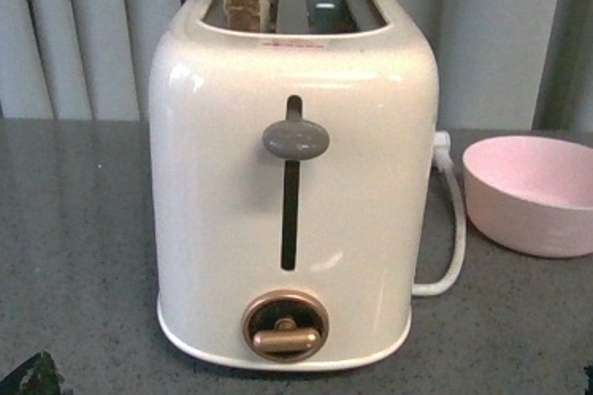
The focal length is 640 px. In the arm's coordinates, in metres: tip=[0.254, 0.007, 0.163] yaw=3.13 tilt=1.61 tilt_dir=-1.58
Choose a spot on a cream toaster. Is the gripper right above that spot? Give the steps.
Cream toaster: pixel (294, 180)
Spot straight below the gripper: below the image
Gap right in the image ≈ 0.007 m
Gap up in the image ≈ 0.151 m
Image right, in the arm's axes = (cos(yaw), sin(yaw)) = (cos(3.13), sin(3.13)) = (-1.000, 0.012)
Image up, in the arm's axes = (-sin(yaw), cos(yaw)) = (-0.012, -1.000)
Move = gap right × image right + gap up × image up = 0.007 × (-1.000, 0.012) + 0.151 × (-0.012, -1.000) = (-0.009, -0.151) m
New position = tip + move = (0.254, 0.007) + (-0.009, -0.151) = (0.245, -0.144) m
Distance to move = √((-0.009)² + (-0.151)²) = 0.151 m
Lined up (within 0.02 m)? 0.151 ≥ 0.02, so no
